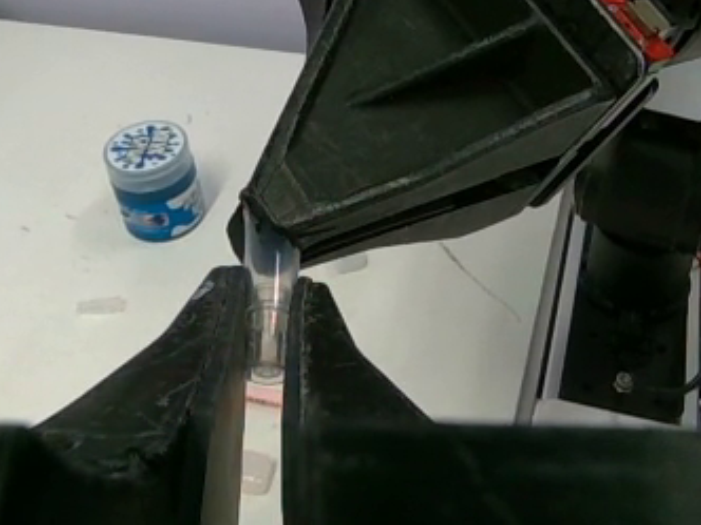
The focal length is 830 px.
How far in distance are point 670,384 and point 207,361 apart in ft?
1.515

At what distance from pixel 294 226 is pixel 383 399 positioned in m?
0.062

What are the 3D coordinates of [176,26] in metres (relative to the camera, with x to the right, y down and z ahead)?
(-0.191, -0.259, 0.883)

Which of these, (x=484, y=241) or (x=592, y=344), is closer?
(x=592, y=344)

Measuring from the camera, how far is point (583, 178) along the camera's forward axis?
18.76 inches

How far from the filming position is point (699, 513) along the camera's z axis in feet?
0.110

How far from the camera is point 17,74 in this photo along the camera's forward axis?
0.814m

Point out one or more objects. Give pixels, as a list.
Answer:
- lilac stick (260, 315)

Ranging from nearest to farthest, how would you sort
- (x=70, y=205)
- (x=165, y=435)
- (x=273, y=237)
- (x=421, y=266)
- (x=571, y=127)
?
1. (x=165, y=435)
2. (x=273, y=237)
3. (x=571, y=127)
4. (x=421, y=266)
5. (x=70, y=205)

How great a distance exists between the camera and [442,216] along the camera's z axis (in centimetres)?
17.9

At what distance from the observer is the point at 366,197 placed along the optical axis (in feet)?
0.508

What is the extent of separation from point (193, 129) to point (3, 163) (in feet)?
0.560

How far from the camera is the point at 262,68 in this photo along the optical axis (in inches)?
31.13

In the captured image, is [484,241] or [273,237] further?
[484,241]

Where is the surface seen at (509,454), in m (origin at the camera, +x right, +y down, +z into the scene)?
(0.006, 0.008, 0.034)

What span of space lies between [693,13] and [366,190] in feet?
0.441

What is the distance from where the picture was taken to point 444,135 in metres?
0.170

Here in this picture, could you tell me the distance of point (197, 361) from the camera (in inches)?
3.97
